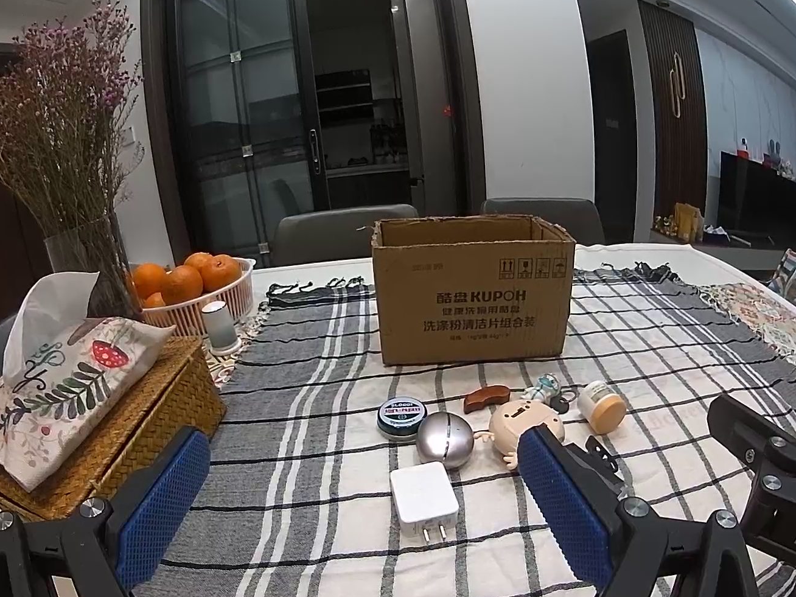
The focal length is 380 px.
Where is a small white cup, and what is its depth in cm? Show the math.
Location: (216, 316)
Edges: (209, 301), (229, 353)
Apparent span = √((229 − 209)² + (353 − 301)²) = 56 px
Real span ≈ 8.3 cm
Depth = focal length × real span / apparent span = 380 × 8.3 / 56 = 56.3 cm
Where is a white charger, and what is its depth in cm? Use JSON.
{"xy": [426, 503], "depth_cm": 25.1}
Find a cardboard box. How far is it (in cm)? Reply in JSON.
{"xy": [467, 289], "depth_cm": 39.6}
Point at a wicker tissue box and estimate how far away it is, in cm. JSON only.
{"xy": [176, 393], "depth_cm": 31.2}
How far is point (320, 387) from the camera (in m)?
0.43
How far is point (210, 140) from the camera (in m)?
1.60
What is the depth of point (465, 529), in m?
0.25
